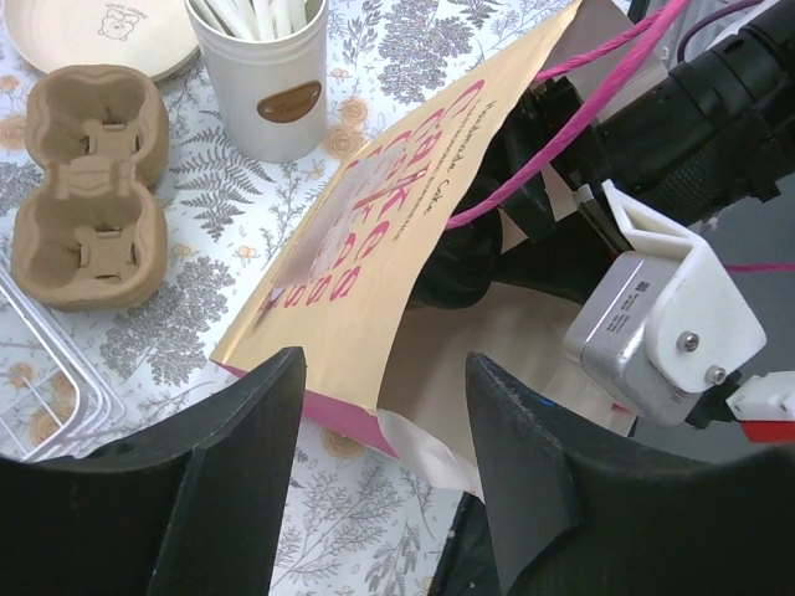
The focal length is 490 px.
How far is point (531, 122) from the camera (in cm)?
19.5
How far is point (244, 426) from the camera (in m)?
0.09
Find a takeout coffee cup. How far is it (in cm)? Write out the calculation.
Pixel: (268, 83)
Edge pixels: (211, 81), (324, 81)
Span in the image = 324 - 211 = 113 px
Real span ~ 9.3 cm
Distance = focal length * real span / span in the image = 490 * 9.3 / 113 = 40.3 cm
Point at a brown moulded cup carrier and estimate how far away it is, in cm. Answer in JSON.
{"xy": [90, 248], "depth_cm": 41.2}
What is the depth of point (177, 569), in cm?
6.7
